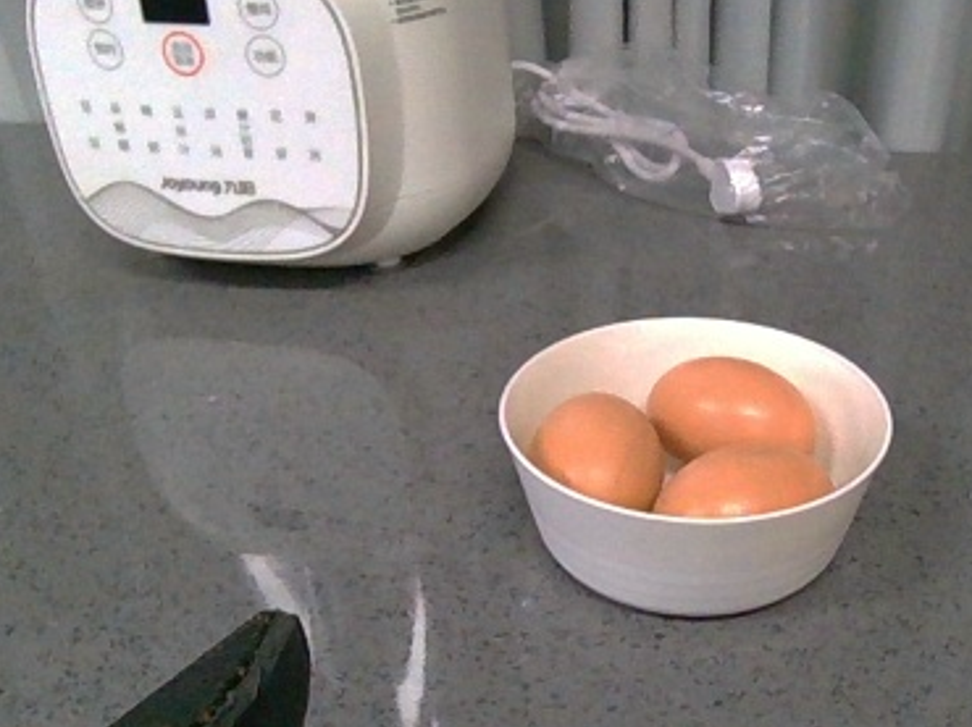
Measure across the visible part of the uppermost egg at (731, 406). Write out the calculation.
Physical size ≈ 5.3 cm
Opposite edges: (647, 410), (807, 403)
Size in the image = √((807 − 647)² + (410 − 403)²) = 160 px
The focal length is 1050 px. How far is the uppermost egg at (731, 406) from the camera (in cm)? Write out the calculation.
Depth = focal length × physical size / size in the image = 1050 × 5.3 / 160 = 34.8 cm
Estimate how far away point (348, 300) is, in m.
0.499
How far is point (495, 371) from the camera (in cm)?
43.9
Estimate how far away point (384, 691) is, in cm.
28.3
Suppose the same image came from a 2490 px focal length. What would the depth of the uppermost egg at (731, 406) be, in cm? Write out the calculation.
Depth = focal length × physical size / size in the image = 2490 × 5.3 / 160 = 82.5 cm
